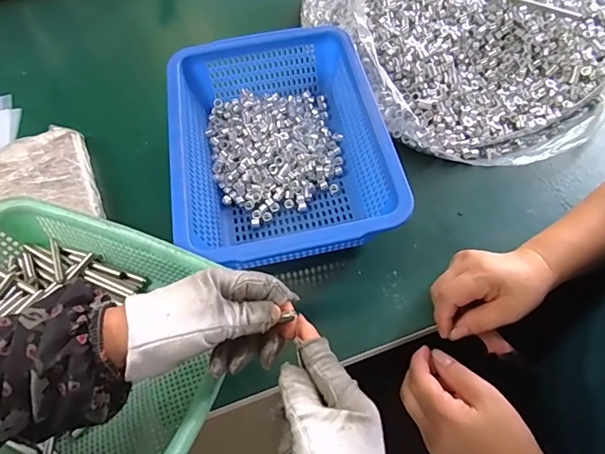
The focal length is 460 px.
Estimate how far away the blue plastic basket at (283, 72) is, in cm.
53.9
